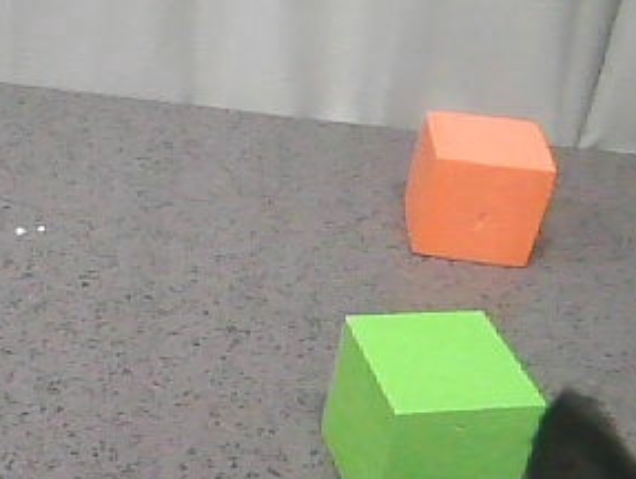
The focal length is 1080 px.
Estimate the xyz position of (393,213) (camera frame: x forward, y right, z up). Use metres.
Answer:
(0.645, 0.043, 0.015)

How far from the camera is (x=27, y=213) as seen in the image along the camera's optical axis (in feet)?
1.919

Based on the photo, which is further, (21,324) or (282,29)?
(282,29)

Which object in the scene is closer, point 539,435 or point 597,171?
point 539,435

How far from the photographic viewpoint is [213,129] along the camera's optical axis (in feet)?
2.303

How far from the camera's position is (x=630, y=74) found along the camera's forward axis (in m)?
0.726

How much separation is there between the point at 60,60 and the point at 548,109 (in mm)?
323

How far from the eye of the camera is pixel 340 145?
2.327ft

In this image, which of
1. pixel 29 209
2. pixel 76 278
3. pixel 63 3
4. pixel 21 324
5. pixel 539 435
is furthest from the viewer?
pixel 63 3

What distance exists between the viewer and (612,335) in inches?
22.48

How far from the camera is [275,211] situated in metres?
0.628

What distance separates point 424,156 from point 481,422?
0.745ft

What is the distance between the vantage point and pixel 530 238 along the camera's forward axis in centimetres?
60.2

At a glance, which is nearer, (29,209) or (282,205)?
(29,209)

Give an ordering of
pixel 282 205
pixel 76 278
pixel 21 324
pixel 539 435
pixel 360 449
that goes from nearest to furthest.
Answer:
pixel 539 435 → pixel 360 449 → pixel 21 324 → pixel 76 278 → pixel 282 205

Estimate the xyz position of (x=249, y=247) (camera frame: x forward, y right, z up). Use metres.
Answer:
(0.592, -0.037, -0.004)

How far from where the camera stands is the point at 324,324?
54.1 cm

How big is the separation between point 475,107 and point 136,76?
22.5 centimetres

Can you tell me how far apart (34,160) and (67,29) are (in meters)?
0.112

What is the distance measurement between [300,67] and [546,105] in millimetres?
163

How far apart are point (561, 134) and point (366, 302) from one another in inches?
10.10

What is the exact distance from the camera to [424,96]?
2.419ft

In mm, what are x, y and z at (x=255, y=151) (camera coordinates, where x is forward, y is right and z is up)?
(687, -39, 55)
